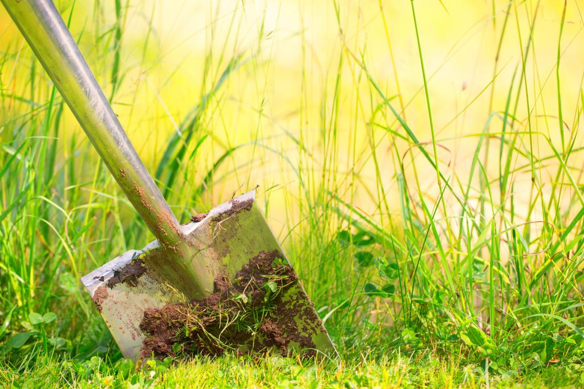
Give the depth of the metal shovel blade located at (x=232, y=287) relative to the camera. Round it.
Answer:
72 centimeters
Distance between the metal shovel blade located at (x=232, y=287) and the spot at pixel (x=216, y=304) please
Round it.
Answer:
2 centimeters
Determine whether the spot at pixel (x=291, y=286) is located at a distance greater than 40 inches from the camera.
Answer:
no
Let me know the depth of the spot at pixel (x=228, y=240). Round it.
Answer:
72 centimeters
